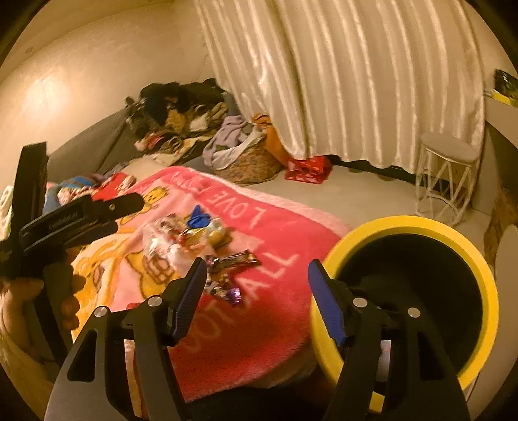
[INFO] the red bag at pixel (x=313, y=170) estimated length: 0.34 m.
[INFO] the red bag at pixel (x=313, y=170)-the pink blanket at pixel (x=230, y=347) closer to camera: The pink blanket.
